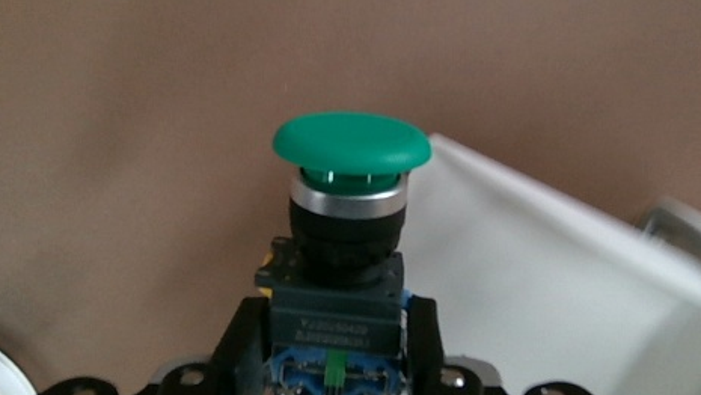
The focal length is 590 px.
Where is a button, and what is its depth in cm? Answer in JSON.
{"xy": [348, 142], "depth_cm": 14.5}
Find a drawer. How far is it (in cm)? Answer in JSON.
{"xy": [572, 272], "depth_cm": 30.8}
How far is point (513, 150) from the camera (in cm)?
34.4
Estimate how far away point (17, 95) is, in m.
0.363
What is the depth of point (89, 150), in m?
0.366
